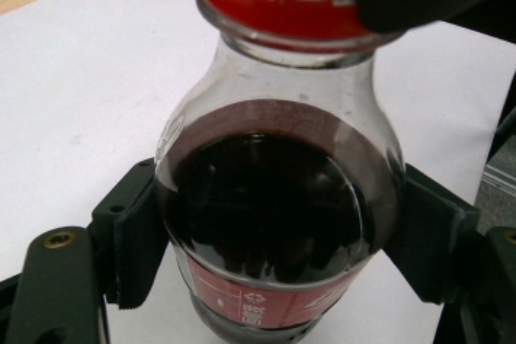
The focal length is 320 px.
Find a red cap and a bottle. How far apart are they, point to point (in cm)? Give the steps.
Red cap: at (307, 19), depth ≈ 4.7 cm
Bottle: at (279, 163), depth ≈ 6.5 cm
Offset in the image plane ≈ 2.1 cm
Depth offset = 6.5 − 4.7 = 1.8 cm
Distance = √(offset in the image plane² + depth offset²) = √(2.1² + 1.8²) = 2.8 cm
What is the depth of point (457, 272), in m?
0.077
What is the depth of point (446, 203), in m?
0.077
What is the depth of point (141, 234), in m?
0.080
